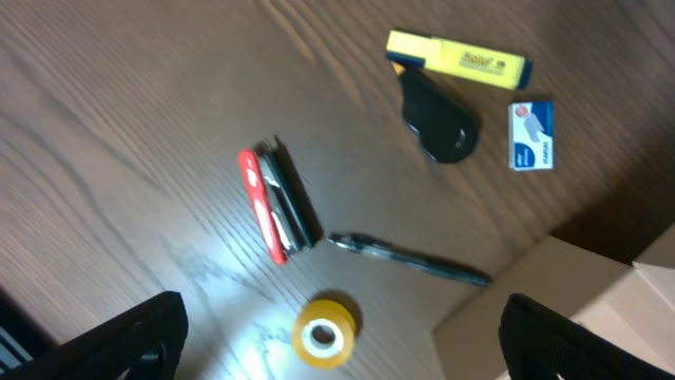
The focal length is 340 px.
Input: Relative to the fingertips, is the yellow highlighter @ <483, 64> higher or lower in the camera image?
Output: higher
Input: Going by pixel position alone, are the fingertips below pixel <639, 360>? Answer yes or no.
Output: no
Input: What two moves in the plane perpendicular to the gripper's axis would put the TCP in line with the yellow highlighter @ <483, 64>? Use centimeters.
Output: 11.3 centimeters right and 4.3 centimeters up
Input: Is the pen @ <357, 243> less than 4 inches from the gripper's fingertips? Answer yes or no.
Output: no
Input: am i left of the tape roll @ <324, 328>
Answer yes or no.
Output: no
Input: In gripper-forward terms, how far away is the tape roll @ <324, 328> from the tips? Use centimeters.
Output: roughly 15.6 centimeters
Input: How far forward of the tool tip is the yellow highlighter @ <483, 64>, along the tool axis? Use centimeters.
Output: roughly 21.5 centimeters
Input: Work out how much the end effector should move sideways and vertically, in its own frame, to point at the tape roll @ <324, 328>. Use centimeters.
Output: 1.5 centimeters left and 18.1 centimeters down
